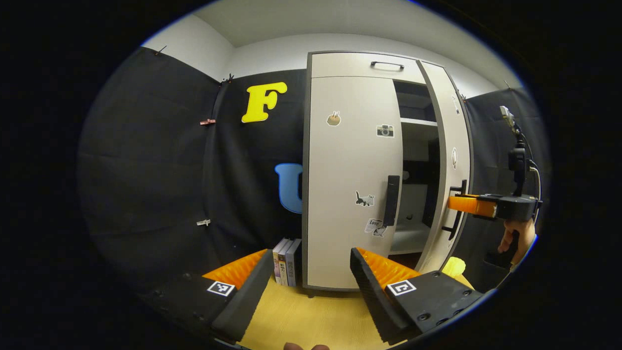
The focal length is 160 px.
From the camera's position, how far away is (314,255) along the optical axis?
43.4 cm

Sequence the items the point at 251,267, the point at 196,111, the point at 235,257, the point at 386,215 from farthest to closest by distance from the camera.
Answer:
the point at 235,257, the point at 196,111, the point at 386,215, the point at 251,267

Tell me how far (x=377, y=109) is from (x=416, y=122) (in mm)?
145

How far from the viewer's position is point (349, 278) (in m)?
0.413

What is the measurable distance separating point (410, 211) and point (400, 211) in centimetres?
5.7

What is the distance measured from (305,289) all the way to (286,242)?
0.884 ft

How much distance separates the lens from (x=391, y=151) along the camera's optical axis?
374 millimetres

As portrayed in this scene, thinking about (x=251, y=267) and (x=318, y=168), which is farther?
(x=318, y=168)

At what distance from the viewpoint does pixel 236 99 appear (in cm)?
85.2

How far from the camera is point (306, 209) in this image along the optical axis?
0.431 metres

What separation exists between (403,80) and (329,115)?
290 millimetres

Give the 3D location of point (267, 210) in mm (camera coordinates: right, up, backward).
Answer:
(-251, -234, -877)

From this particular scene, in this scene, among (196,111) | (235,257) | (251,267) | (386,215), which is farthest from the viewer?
(235,257)

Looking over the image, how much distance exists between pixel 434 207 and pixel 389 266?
63.7 cm

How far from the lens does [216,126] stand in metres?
0.857

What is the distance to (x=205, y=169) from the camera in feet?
2.732

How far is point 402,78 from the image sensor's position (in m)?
0.348

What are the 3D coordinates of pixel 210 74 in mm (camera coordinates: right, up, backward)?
(-714, 818, -736)

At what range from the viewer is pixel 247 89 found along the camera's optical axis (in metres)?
0.848

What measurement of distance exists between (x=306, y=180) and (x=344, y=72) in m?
0.395

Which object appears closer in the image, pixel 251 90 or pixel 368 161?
pixel 368 161

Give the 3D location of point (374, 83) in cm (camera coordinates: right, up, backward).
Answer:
(18.7, 30.9, -37.1)
